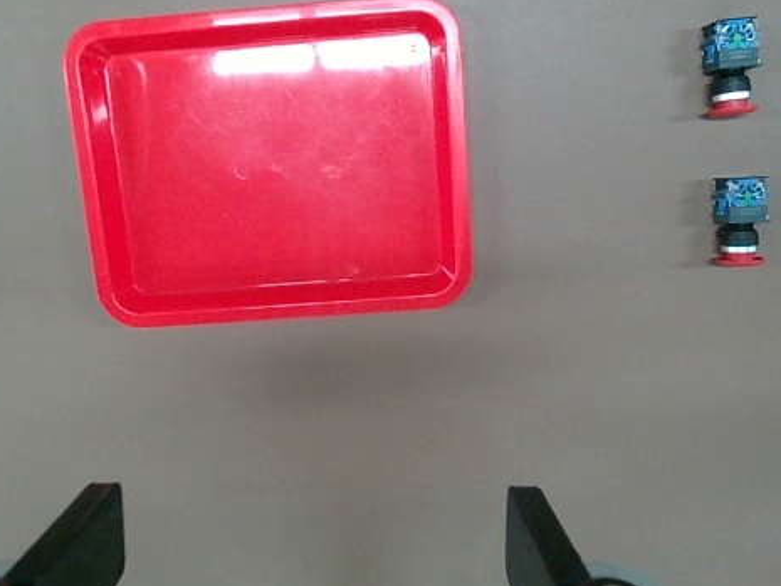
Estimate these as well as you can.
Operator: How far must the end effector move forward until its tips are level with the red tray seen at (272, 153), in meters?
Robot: 0.423
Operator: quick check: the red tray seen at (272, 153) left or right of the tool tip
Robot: left
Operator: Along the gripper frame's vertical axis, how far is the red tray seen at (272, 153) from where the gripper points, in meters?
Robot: up 0.114
